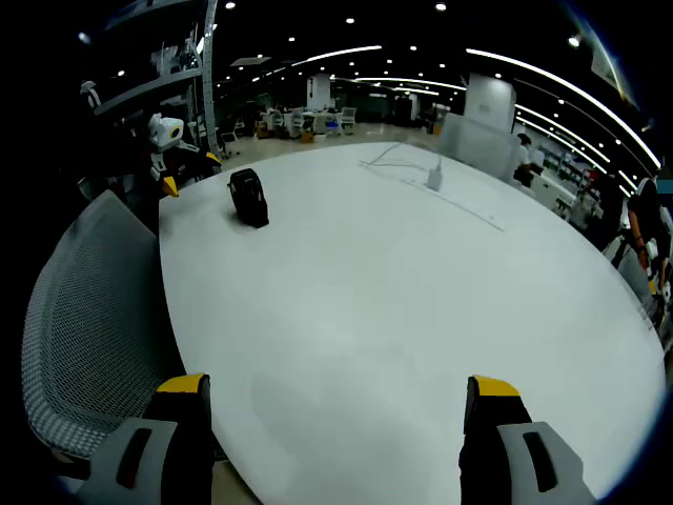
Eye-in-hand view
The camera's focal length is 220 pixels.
> Need to know how much deeper the spot at pixel [189, 106] is than the spot at pixel [268, 294]. Report lengths in cm.
82.6 centimeters.
> Need to know the nearer one: the spot at pixel [205, 399] or the spot at pixel [496, 209].
The spot at pixel [205, 399].
> Need depth of the spot at pixel [374, 240] from the camera. Report lengths in cm.
30.7 centimeters.
> Which is the closer of the two, the spot at pixel [412, 299] or the spot at pixel [186, 234]?
The spot at pixel [412, 299].
> The spot at pixel [374, 240] is how far from the spot at pixel [186, 234]? Report lengths in cm.
31.8 centimeters.
